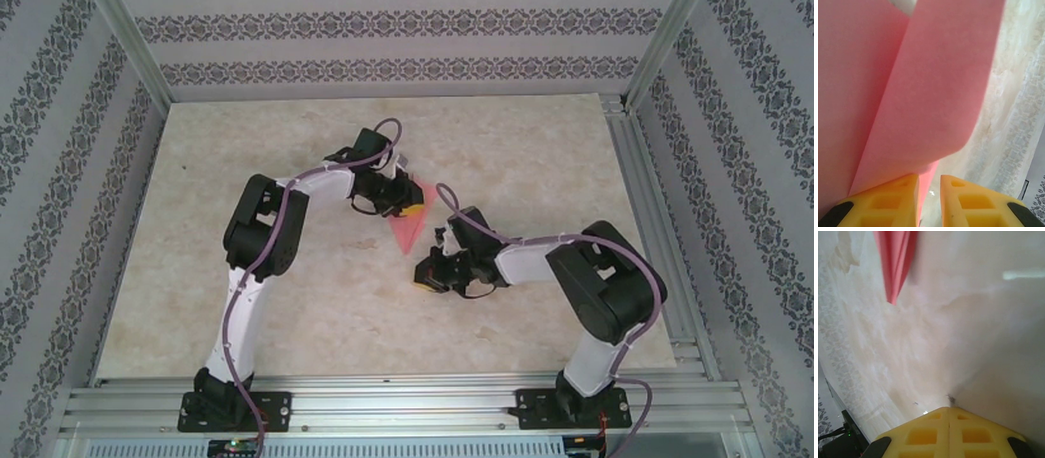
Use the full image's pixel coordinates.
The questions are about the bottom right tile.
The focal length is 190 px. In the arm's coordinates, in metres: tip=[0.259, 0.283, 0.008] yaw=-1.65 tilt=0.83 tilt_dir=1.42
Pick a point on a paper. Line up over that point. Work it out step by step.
Paper: pixel (896, 254)
Where the gripper would land: (951, 416)
Error right in the picture ≈ -0.023 m
Error up in the picture ≈ 0.074 m
Picture right, in the arm's axes = (cos(yaw), sin(yaw)) = (cos(-1.65), sin(-1.65)) = (-0.079, -0.997)
Picture up, in the arm's axes = (-sin(yaw), cos(yaw)) = (0.997, -0.079)
Move = error right × picture right + error up × picture up = -0.023 × (-0.079, -0.997) + 0.074 × (0.997, -0.079) = (0.076, 0.017) m
Goal = tip + move = (0.259, 0.283) + (0.076, 0.017) = (0.335, 0.300) m
Length of the move = √(0.076² + 0.017²) = 0.078 m
Lined up to begin with (within 0.02 m)? 0.078 ≥ 0.02, so no
